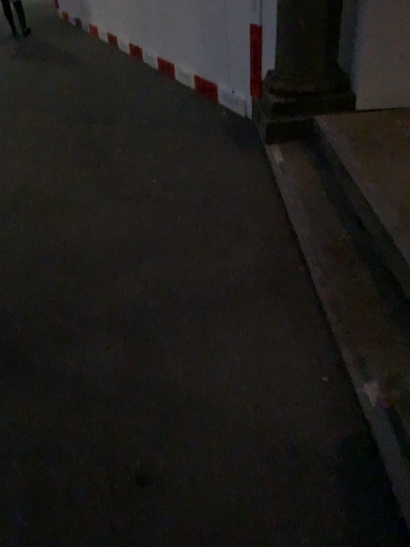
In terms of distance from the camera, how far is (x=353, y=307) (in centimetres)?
203

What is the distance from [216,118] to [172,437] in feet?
10.2

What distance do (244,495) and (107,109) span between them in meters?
3.94

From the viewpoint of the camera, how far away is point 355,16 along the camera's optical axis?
3.06 metres

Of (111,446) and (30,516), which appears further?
(111,446)

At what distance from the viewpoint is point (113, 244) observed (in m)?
2.65

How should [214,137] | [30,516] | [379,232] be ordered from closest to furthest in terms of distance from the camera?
1. [30,516]
2. [379,232]
3. [214,137]

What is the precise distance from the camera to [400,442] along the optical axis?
1367 millimetres

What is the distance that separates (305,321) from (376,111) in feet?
6.49

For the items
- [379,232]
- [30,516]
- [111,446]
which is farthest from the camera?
[379,232]

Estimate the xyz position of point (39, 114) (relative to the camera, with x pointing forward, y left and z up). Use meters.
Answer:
(4.61, 1.54, 1.49)

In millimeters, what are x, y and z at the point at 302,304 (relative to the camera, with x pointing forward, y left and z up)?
(2112, -419, -134)

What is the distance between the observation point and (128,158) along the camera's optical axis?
11.8 feet

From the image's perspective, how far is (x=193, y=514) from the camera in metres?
1.42

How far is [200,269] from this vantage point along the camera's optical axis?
2395 mm

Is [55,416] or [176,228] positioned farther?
[176,228]

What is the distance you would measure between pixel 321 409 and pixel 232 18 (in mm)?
3224

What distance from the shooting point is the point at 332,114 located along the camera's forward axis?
3342 mm

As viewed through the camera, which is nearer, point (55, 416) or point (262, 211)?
point (55, 416)

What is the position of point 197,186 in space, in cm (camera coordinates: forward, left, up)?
(312, 5, 55)

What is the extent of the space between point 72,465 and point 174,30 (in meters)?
4.42

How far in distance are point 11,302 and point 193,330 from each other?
90 centimetres

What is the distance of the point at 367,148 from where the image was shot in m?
2.89
